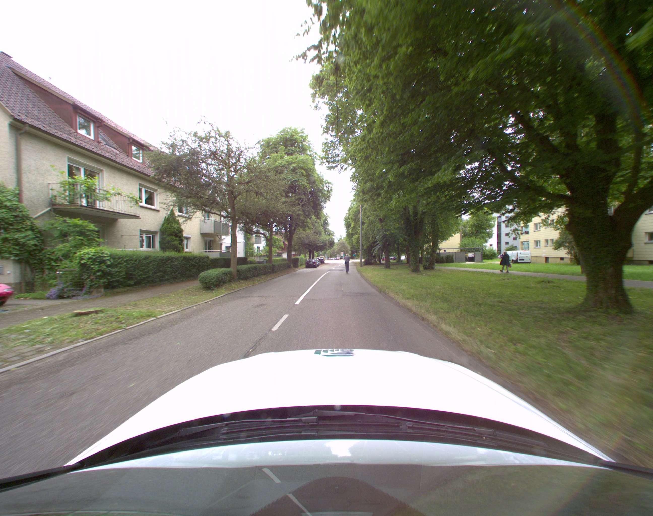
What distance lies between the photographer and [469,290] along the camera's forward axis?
10.4 meters

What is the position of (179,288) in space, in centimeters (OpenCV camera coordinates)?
(-740, 154, 1193)

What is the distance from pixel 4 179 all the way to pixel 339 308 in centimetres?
1337

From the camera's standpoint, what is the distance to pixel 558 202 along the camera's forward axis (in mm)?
5506

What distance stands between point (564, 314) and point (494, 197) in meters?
3.36

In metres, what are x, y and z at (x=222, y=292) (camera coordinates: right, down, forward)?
(-4.80, 1.58, 10.84)

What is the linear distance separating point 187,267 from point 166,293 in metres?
6.01

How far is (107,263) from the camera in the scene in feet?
31.1

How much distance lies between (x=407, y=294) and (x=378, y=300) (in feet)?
3.58

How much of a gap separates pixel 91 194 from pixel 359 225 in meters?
33.8

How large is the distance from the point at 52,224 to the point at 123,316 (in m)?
8.30

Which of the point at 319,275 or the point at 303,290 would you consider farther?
the point at 319,275

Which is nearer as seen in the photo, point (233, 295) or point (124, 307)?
point (124, 307)

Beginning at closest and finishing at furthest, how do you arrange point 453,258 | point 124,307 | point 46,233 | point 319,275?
point 124,307 < point 46,233 < point 319,275 < point 453,258

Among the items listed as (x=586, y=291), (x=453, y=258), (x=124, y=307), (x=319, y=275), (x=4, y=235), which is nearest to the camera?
(x=586, y=291)

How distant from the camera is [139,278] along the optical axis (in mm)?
11472

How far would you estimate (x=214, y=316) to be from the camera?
6495 millimetres

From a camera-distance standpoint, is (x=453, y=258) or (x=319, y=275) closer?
(x=319, y=275)

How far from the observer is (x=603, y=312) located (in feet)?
18.5

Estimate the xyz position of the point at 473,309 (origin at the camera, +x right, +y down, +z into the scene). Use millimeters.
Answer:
(3801, 1388, 6526)

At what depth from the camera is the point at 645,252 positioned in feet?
73.1

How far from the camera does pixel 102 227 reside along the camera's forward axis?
1297cm

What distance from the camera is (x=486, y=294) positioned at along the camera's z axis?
31.0ft
